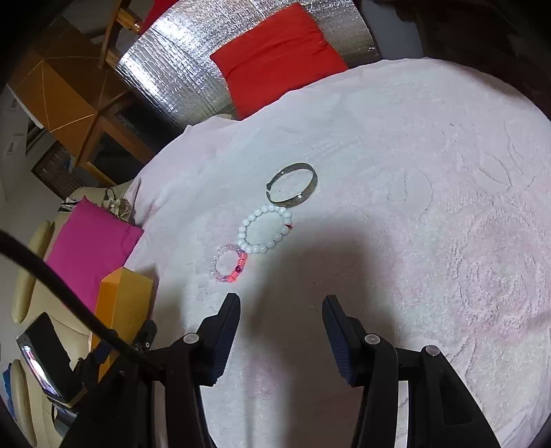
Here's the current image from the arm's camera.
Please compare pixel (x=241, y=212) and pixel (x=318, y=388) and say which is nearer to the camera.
Pixel (x=318, y=388).
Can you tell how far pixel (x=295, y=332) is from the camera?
Approximately 155 mm.
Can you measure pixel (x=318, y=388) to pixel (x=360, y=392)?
Approximately 31 mm.
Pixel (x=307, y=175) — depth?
Approximately 234 mm.
